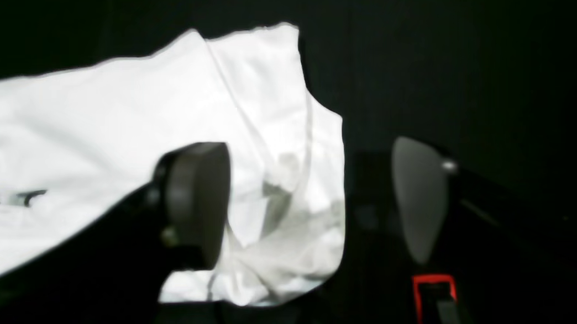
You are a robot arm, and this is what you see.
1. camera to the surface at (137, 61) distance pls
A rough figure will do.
10 inches.
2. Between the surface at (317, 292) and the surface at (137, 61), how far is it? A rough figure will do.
9 inches.
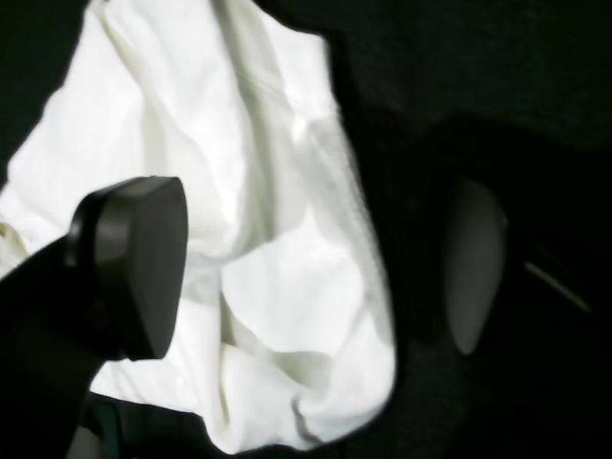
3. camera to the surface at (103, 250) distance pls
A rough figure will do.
3 inches.
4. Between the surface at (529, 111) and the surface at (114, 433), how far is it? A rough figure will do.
12 inches.
